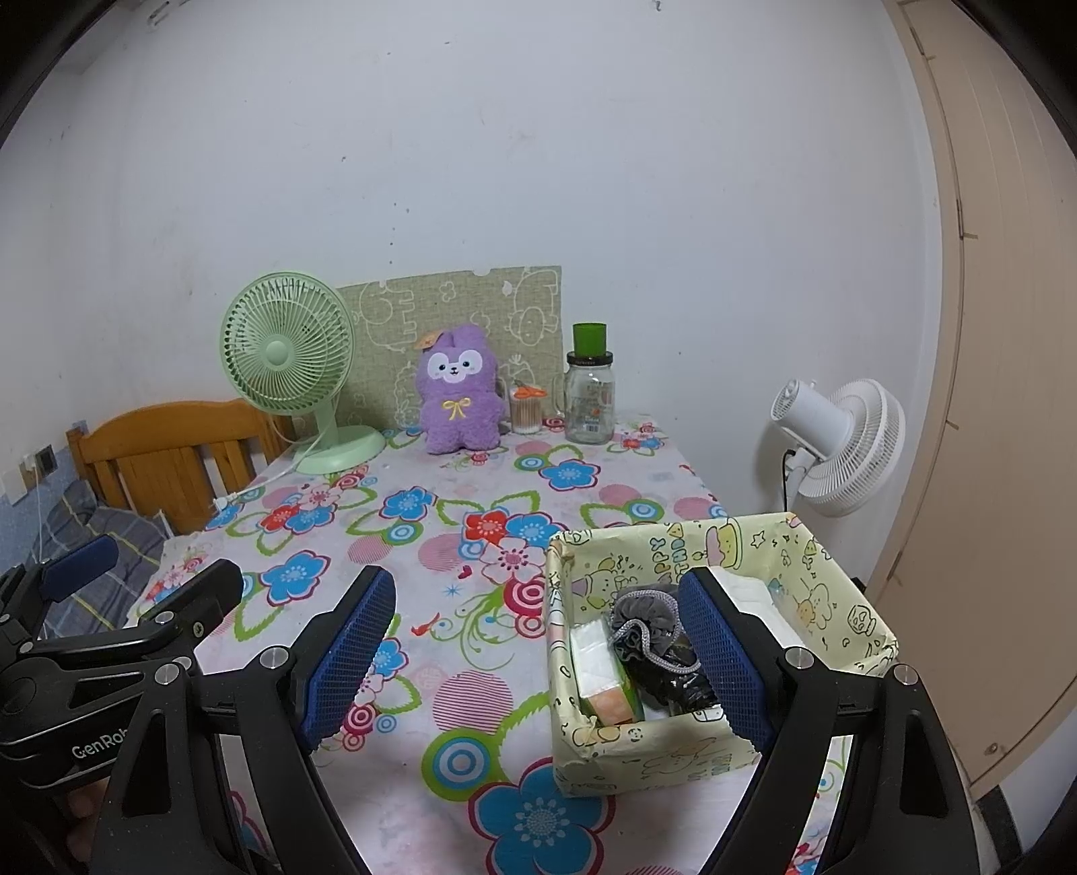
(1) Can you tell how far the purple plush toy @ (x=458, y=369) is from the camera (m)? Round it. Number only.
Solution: 0.64
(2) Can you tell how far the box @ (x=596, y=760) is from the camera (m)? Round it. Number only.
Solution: 0.14
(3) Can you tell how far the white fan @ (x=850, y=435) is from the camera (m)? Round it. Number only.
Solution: 0.60
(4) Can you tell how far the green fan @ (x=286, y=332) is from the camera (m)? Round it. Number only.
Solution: 0.47
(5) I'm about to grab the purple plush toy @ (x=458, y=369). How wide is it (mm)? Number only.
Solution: 124
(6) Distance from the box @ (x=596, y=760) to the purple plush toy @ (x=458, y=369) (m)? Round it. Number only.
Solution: 0.59
